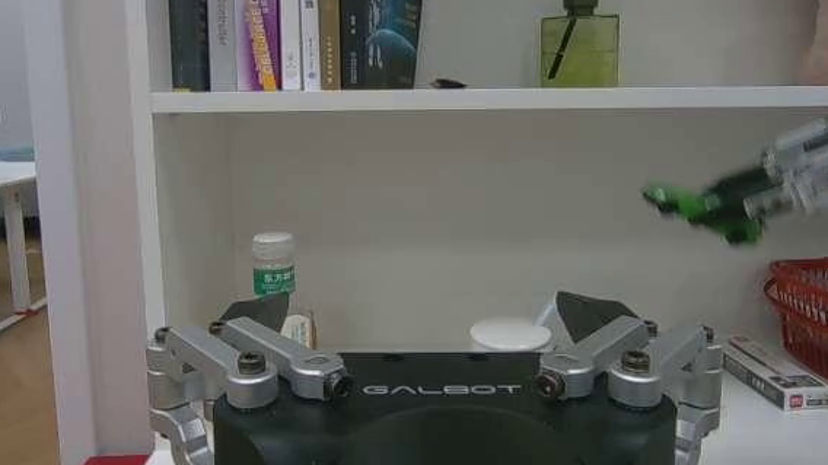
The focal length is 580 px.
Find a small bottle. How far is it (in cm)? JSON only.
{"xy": [588, 64], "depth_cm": 68.9}
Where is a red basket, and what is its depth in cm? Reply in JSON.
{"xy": [815, 293], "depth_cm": 66.1}
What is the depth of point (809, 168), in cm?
38.3
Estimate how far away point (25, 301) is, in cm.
297.2
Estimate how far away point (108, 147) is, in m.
0.768
